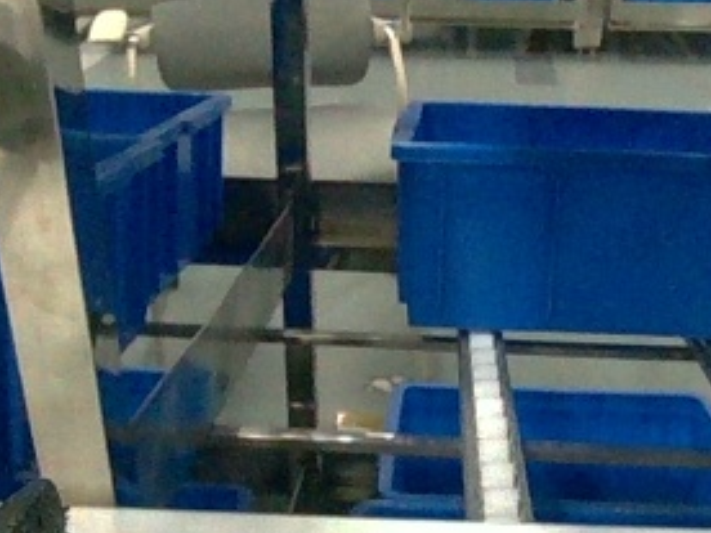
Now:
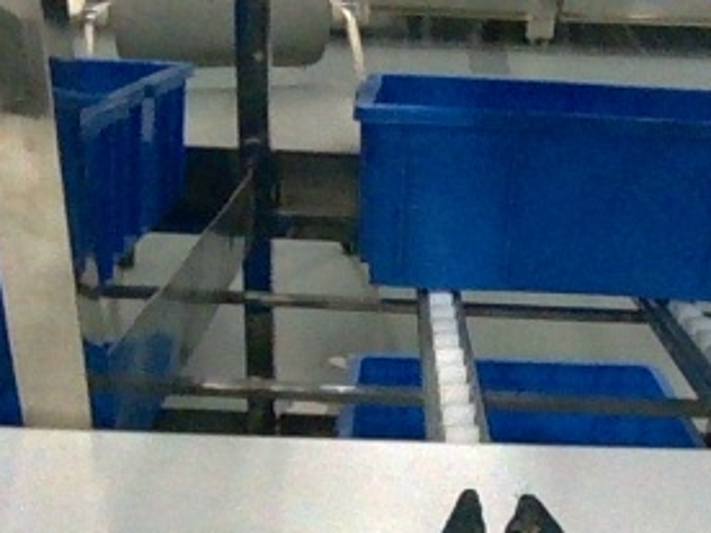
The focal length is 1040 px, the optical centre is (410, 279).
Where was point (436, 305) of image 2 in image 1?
[477, 347]
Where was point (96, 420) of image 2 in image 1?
[119, 493]
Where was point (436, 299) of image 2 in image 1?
[477, 342]
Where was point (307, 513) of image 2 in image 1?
out of view
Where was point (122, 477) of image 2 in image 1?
out of view
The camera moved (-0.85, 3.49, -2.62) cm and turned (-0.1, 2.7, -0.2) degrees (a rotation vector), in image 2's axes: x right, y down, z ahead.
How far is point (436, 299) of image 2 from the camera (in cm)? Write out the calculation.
Same point in image 1: (477, 342)
Lens distortion: small
Corrected for the turn = (477, 342) rotated by (0.1, -2.7, 0.2) degrees = (428, 340)
Parallax in y = 340 - 299 = 41 px
Pixels from centre = 340 - 279 = 61 px
Depth = (focal length * move down - pixels from centre * move ahead) / parallax = (1040 * 3.49 - 61 * (-2.62)) / 41 = (3629.6 - (-159.82)) / 41 = 3789.42 / 41 = 92.4 cm
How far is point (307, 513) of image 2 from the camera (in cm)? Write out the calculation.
Same point in image 1: out of view, so can't triangulate
Depth ~ 49.4 cm
